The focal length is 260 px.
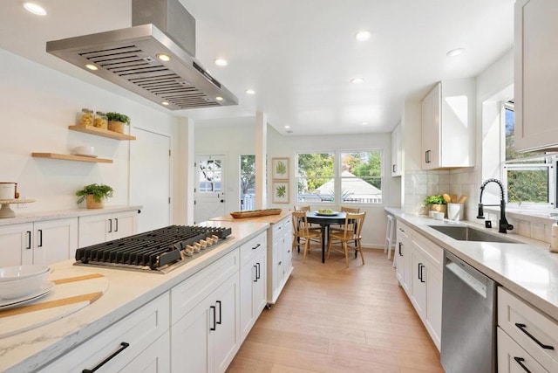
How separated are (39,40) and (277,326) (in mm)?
3191

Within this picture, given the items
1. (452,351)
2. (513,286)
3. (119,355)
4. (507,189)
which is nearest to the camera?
(119,355)

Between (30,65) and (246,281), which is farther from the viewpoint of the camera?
(30,65)

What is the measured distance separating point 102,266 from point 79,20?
1.83m

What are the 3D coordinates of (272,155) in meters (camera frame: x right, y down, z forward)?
(-0.15, -0.72, 6.00)

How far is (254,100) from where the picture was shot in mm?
3535

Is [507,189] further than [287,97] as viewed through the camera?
No

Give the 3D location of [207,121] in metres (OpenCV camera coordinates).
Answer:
(-1.54, -1.40, 5.54)

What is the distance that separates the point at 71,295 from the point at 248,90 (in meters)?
2.81

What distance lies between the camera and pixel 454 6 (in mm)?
1632

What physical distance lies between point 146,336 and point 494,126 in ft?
10.8

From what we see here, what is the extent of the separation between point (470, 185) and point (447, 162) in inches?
14.6

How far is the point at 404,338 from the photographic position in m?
2.15

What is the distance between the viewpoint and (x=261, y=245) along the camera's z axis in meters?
2.37

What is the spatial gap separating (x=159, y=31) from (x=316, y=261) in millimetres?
3926

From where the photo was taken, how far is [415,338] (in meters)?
2.15

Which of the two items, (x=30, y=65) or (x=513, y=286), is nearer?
(x=513, y=286)

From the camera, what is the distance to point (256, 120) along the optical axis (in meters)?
4.11

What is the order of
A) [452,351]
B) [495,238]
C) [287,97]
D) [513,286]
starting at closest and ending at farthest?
[513,286]
[452,351]
[495,238]
[287,97]

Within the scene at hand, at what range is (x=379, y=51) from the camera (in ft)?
7.23

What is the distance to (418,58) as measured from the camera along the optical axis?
7.57ft

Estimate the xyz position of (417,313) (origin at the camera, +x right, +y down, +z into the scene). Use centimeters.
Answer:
(135, 124, 250)

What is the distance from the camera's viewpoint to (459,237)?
2.46 metres
